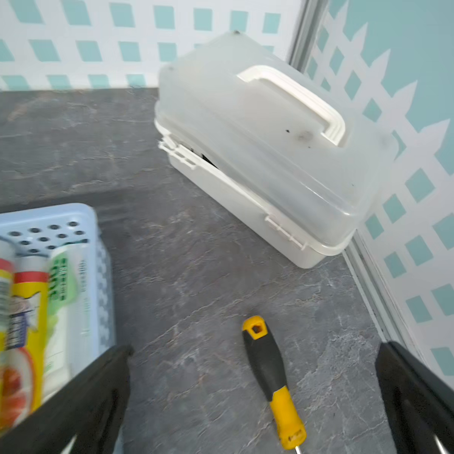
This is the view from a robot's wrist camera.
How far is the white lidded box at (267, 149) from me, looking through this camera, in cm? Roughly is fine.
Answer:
Approximately 25 cm.
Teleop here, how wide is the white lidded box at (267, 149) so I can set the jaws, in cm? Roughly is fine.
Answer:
Best guess: 25 cm.
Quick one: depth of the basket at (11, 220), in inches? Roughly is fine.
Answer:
9 in, roughly.
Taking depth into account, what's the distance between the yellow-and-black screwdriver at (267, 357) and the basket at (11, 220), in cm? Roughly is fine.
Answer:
They're about 26 cm apart.
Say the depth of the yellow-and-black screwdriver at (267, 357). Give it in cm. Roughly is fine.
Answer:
It's 25 cm away.
